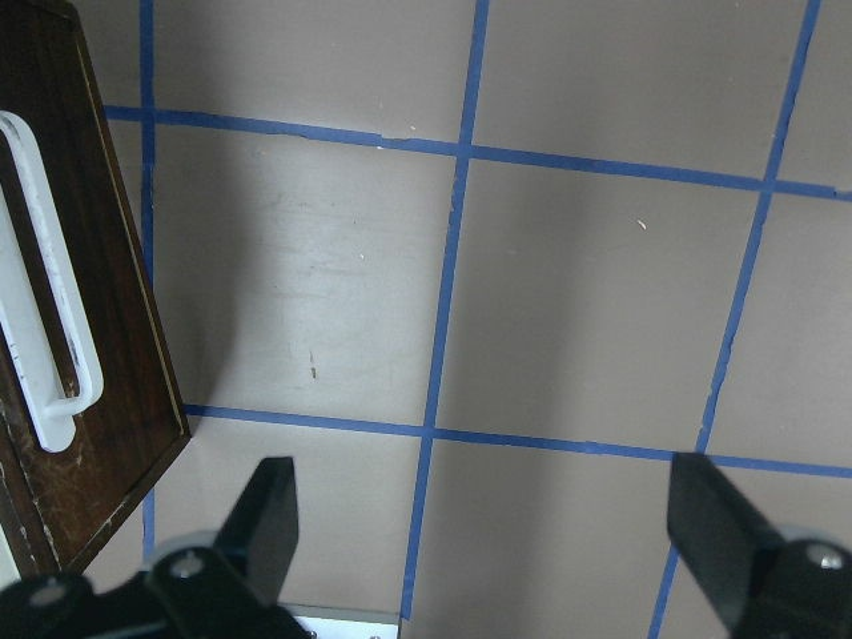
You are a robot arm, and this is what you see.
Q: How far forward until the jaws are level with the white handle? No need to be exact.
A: Approximately 16 cm
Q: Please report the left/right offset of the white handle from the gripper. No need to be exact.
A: 22 cm left
